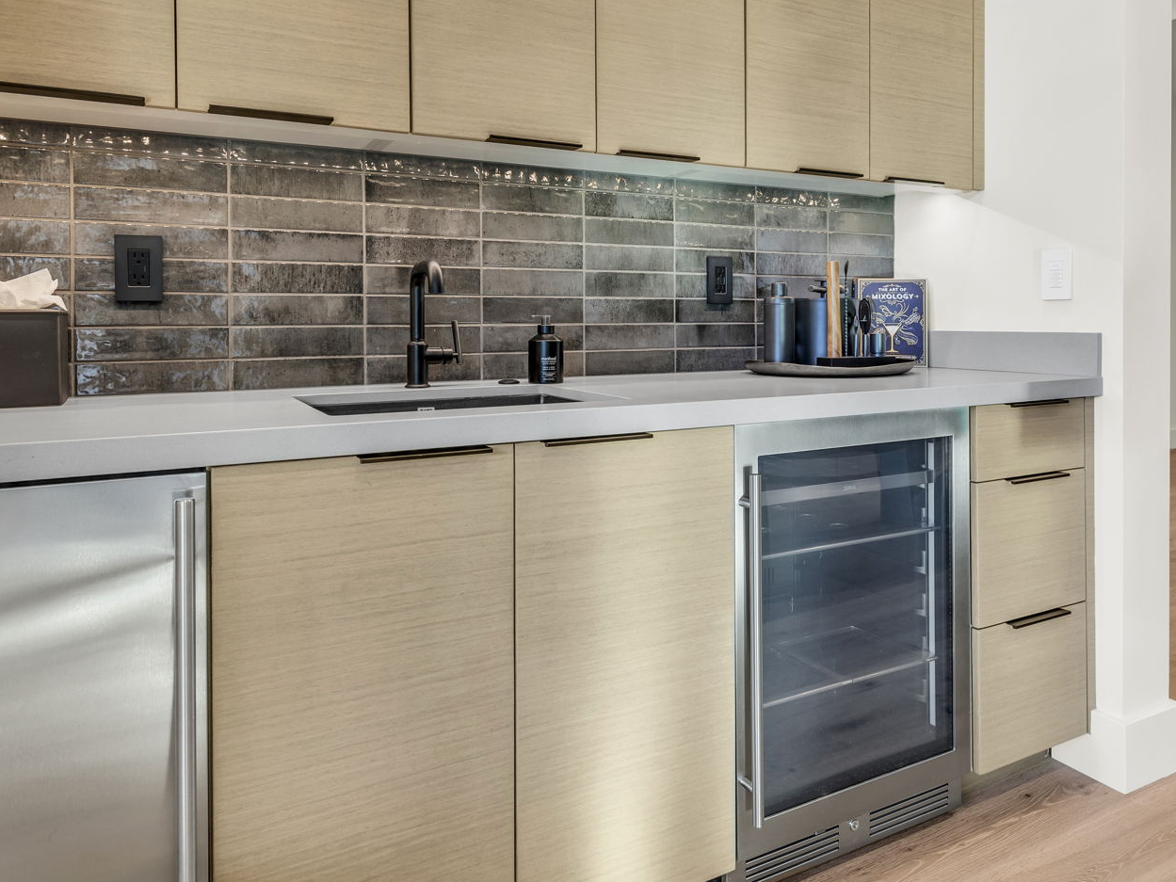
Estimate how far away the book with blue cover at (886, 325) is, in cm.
256.6
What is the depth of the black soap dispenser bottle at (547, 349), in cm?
202.7
